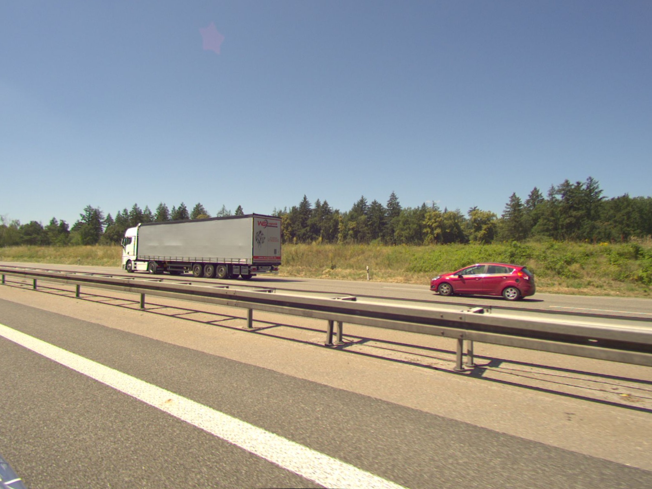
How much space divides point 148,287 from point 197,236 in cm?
1909

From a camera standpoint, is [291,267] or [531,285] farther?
[291,267]

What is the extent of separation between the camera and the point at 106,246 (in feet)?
201

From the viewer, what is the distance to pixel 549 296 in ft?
49.5

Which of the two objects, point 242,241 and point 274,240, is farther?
point 242,241

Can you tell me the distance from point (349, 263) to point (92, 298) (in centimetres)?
2292

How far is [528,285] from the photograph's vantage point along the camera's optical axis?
15339 millimetres

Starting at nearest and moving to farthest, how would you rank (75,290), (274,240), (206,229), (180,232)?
(75,290) → (274,240) → (206,229) → (180,232)

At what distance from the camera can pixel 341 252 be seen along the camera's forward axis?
34.6 metres

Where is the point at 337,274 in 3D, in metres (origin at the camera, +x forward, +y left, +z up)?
(31.52, -0.84, -2.23)

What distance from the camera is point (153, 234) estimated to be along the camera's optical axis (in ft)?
100

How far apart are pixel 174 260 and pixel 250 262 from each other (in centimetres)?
878

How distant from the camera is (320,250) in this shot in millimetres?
36061

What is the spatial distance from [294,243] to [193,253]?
7.91 metres

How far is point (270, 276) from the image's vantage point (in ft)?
85.4

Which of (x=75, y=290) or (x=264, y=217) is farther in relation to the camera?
(x=264, y=217)

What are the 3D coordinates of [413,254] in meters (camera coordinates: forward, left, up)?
(30.98, -6.51, -0.71)

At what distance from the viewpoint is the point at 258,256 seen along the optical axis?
23.6 metres

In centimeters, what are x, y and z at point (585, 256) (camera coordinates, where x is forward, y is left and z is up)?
(2460, -1504, -65)

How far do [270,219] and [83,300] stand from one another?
12800mm

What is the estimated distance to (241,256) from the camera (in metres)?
24.4

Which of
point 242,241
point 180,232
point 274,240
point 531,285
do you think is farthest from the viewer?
point 180,232

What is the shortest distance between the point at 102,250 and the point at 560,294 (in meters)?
61.9
